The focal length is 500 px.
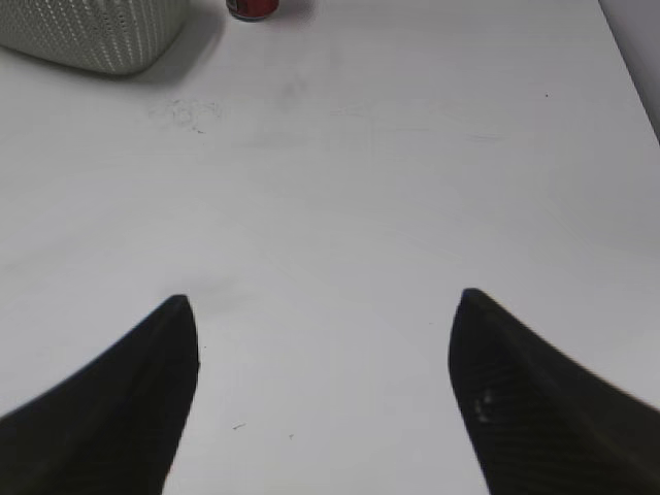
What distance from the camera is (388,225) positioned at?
1.266 ft

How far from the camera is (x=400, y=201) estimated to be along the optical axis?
0.400m

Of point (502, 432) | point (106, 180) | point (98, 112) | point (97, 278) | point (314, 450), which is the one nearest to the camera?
point (502, 432)

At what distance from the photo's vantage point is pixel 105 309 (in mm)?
336

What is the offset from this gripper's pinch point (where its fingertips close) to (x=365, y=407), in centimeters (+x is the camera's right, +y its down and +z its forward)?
(2.1, 8.3, 18.7)

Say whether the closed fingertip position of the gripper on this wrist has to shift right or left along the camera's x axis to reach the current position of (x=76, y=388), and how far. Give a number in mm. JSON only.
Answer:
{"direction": "left", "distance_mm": 39}

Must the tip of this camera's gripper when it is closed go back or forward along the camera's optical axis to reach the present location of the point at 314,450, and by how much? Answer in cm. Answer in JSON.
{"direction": "forward", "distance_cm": 17.2}

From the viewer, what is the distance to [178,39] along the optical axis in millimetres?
500

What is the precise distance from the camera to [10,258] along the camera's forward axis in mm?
354

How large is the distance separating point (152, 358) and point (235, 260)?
0.273m

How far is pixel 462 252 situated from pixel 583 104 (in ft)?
0.704

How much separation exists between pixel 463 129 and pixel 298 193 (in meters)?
0.163

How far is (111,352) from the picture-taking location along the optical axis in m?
0.091

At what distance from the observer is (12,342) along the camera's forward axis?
320 mm

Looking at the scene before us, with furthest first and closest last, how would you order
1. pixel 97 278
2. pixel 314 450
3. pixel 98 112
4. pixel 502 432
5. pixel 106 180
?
1. pixel 98 112
2. pixel 106 180
3. pixel 97 278
4. pixel 314 450
5. pixel 502 432

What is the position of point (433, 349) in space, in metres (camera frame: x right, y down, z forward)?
(0.066, 0.079, 0.331)

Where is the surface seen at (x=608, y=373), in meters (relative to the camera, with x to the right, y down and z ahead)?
(0.178, 0.093, 0.328)

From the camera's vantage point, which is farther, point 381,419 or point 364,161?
point 364,161

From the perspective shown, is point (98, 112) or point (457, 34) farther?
point (457, 34)

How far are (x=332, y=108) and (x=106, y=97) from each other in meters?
0.199

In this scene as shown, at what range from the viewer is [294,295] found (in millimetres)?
349

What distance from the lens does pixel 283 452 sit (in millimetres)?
292

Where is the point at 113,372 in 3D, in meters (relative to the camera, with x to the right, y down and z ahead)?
(-0.036, 0.024, 0.084)

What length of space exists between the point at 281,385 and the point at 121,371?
0.788 feet

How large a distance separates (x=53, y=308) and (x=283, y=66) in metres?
0.291

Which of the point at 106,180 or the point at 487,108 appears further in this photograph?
the point at 487,108

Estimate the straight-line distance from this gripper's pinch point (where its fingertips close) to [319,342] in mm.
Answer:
214
